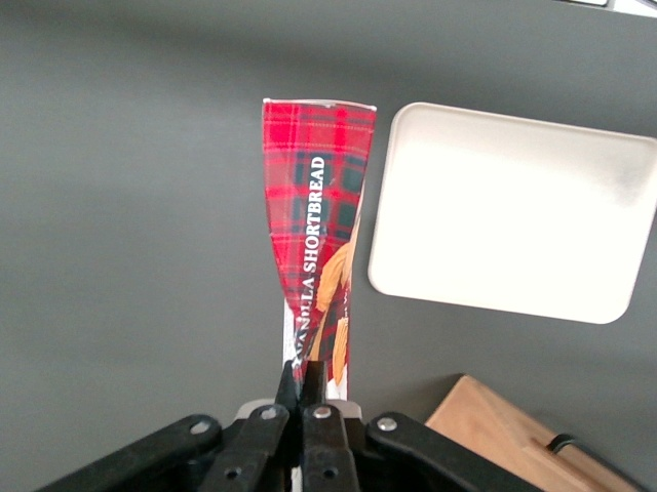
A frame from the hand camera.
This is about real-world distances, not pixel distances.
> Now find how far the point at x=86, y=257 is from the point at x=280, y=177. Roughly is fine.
My estimate is 55 centimetres.
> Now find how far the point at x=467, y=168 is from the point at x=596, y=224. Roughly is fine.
My estimate is 20 centimetres.
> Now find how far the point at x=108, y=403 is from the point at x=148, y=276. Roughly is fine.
My estimate is 22 centimetres.
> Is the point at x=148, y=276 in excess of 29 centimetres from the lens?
yes
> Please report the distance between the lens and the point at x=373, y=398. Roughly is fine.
It's 61 centimetres away.
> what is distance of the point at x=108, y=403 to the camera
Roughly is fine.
About 61 centimetres.
